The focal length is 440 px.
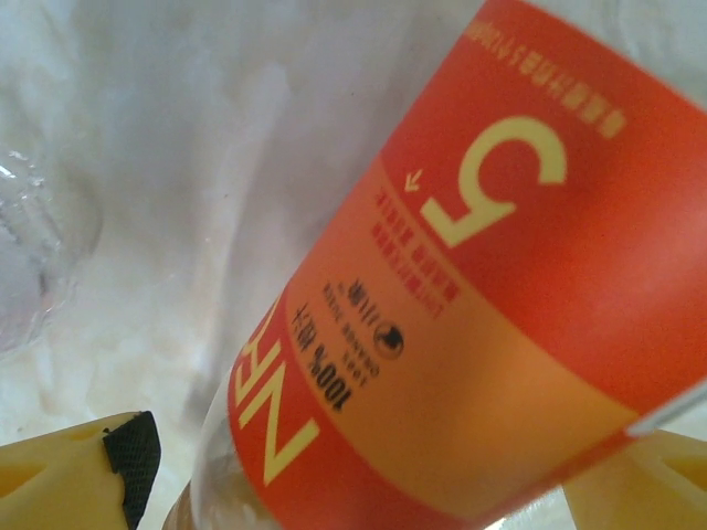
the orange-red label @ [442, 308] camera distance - 5 centimeters.
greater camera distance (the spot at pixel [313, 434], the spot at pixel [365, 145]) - The spot at pixel [365, 145].
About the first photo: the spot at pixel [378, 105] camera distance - 10 centimeters.
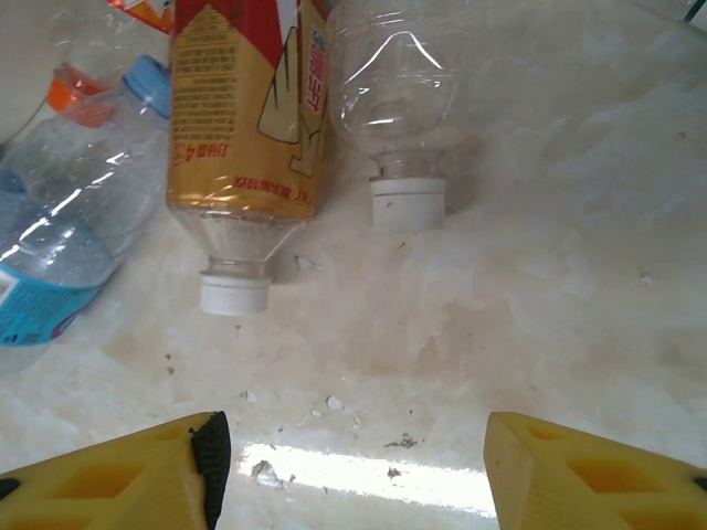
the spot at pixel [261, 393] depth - 23 centimeters.
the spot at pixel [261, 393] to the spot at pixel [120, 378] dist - 10 centimeters.
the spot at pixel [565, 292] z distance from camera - 19 centimeters.
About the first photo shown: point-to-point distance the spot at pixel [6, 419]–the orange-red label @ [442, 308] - 21 centimeters.
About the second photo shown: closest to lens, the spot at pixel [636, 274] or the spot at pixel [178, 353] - The spot at pixel [636, 274].
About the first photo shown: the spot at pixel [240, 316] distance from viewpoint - 13 centimeters.
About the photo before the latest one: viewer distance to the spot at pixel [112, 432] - 8 centimeters.
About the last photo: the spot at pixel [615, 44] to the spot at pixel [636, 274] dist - 10 centimeters.
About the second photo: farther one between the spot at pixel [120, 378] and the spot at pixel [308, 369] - The spot at pixel [120, 378].
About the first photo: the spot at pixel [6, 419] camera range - 18 centimeters.
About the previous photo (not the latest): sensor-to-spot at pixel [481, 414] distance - 5 centimeters.
